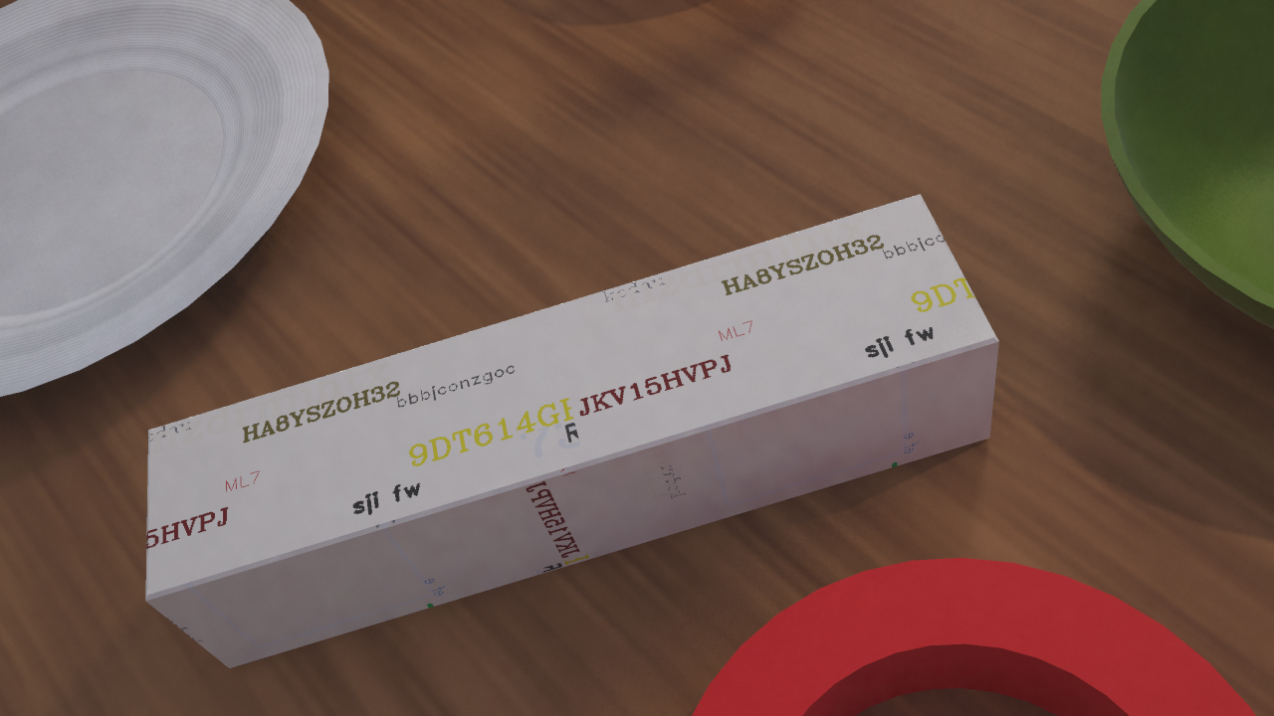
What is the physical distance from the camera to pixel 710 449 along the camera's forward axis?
0.258 m

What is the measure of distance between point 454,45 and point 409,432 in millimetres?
183

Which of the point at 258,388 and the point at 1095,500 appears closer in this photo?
the point at 1095,500

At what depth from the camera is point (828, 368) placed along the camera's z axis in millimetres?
254

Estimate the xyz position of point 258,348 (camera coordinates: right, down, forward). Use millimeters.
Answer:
(-106, -3, 341)

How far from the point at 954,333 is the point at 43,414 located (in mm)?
250

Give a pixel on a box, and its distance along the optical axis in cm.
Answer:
(566, 434), 25.7 cm

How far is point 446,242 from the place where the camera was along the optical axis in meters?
0.351

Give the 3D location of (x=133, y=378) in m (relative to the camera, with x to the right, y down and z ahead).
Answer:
(-0.142, 0.006, 0.343)

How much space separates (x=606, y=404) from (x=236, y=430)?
85mm

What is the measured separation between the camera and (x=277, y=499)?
0.261 m

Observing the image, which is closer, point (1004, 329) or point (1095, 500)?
point (1095, 500)

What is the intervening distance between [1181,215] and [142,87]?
12.92 inches

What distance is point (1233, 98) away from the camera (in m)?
0.315

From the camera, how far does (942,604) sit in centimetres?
23.7

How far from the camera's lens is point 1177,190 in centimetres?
29.8

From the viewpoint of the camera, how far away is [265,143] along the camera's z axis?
1.226ft

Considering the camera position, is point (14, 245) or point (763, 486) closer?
point (763, 486)
